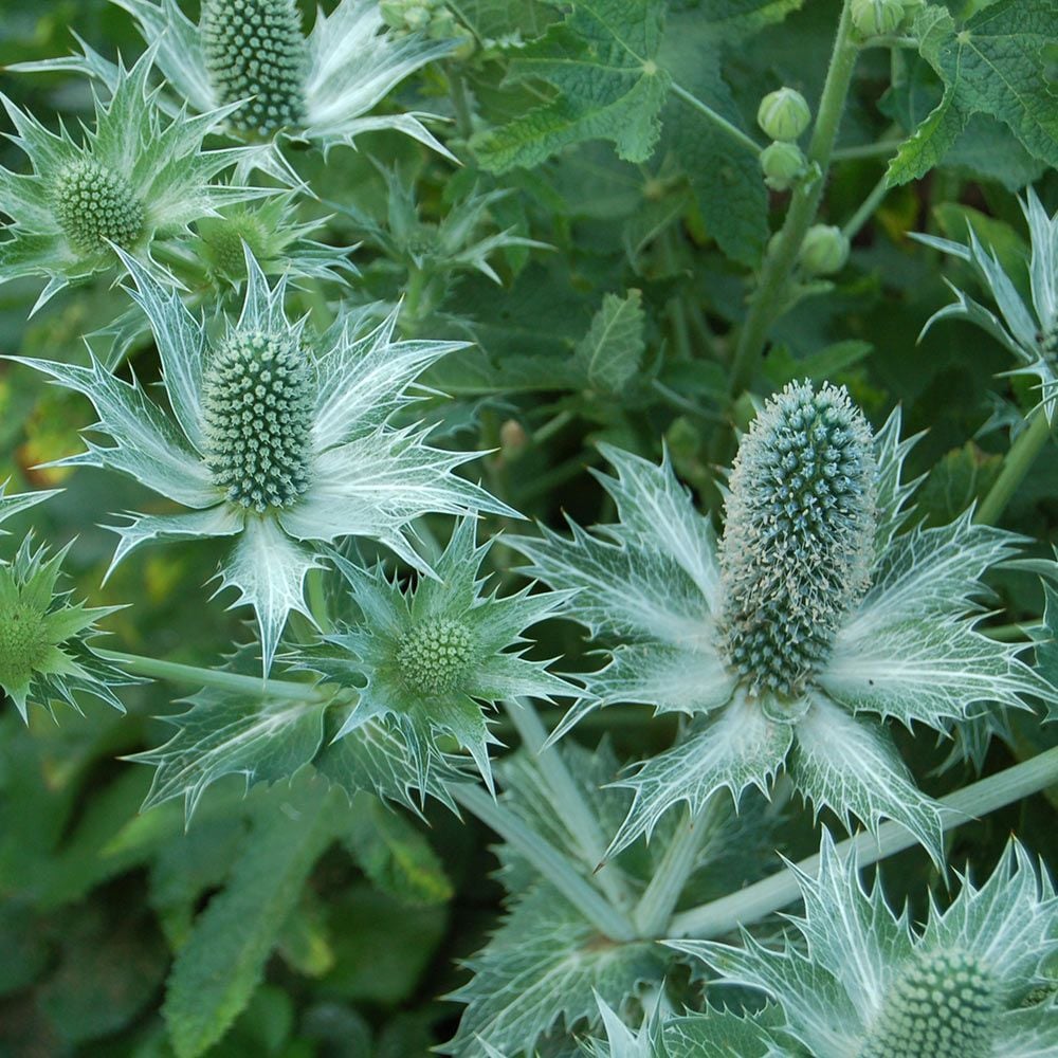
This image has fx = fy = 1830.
The camera's distance to the silvery flower bract @ [787, 620] comes out to 317mm.
To grasp the silvery flower bract @ [787, 620], the gripper must open about 98mm.
The spiny leaf rosette @ [274, 439] and the leaf with toothed margin @ [234, 744] sit about 54mm from each other.
